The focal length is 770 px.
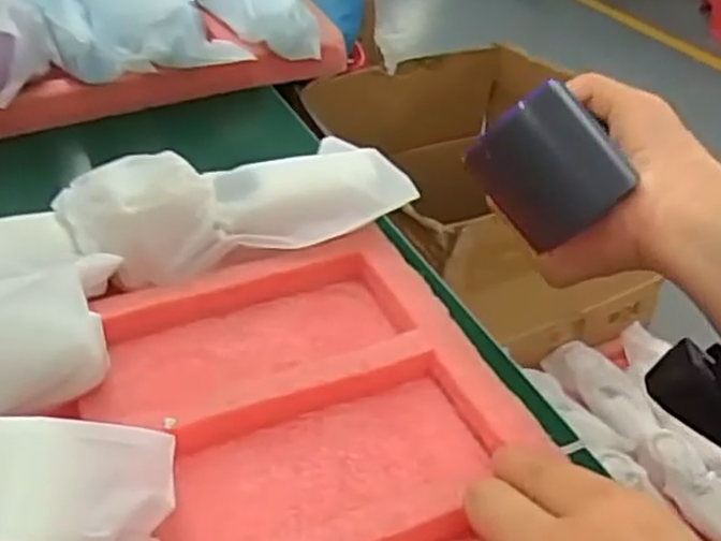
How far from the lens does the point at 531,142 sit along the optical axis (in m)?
0.315

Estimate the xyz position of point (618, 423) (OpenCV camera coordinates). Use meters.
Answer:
(0.341, 0.202, 1.015)

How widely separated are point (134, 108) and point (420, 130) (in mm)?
876

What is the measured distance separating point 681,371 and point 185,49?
0.417 meters

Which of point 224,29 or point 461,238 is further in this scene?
point 461,238

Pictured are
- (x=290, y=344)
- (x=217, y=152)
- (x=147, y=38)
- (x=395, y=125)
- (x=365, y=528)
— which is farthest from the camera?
(x=395, y=125)

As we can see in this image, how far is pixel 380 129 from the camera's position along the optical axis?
4.565 ft

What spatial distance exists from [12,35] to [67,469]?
0.390m

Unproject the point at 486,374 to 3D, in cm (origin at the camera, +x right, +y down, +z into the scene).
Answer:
(5.6, 4.6, 34.1)

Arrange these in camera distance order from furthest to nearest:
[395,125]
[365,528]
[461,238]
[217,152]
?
[395,125] > [461,238] > [217,152] > [365,528]

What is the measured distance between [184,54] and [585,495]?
45.8 centimetres

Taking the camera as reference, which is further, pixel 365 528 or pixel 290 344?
pixel 290 344

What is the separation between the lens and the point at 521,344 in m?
1.063

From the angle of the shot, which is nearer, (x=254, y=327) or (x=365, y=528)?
(x=365, y=528)

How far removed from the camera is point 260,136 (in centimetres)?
65.8

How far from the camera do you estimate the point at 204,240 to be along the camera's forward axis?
0.400 meters

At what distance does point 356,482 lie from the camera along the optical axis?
31.7 cm

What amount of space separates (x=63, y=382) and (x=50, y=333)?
21mm

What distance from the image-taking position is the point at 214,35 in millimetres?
667

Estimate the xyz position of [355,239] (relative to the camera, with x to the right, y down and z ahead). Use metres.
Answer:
(-0.003, -0.016, 0.410)

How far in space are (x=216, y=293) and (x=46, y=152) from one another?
269 mm

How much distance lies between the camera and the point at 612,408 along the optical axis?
1.039 metres

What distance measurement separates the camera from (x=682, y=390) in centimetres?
34.9
